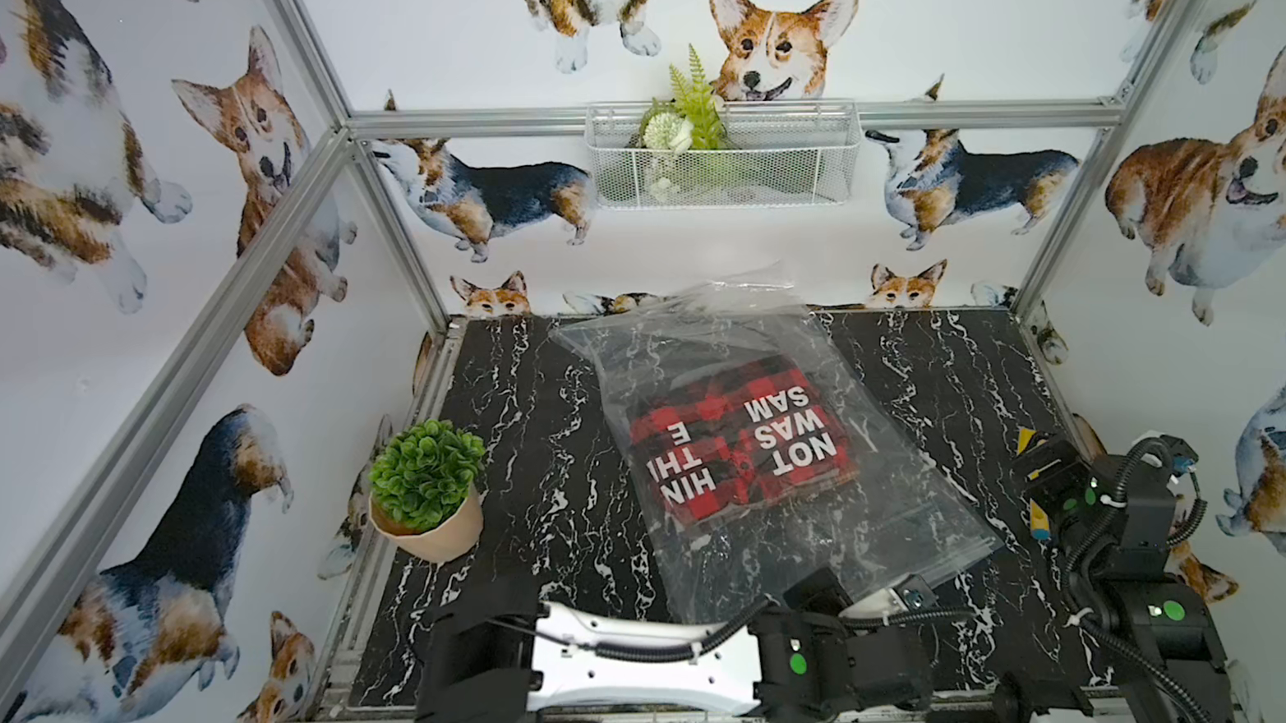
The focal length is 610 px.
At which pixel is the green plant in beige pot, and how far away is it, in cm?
(425, 490), 82.1 cm
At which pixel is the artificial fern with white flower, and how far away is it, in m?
(689, 126), 0.833 m
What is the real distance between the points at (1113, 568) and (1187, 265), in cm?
56.5
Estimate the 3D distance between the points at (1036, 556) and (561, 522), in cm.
72.2
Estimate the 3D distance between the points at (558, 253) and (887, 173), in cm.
61.0
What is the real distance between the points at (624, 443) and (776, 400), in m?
0.248
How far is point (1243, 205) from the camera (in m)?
0.780
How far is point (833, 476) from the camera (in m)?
0.958
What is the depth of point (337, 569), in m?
0.923
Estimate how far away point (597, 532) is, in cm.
94.4
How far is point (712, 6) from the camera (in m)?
0.846
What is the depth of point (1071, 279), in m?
1.149
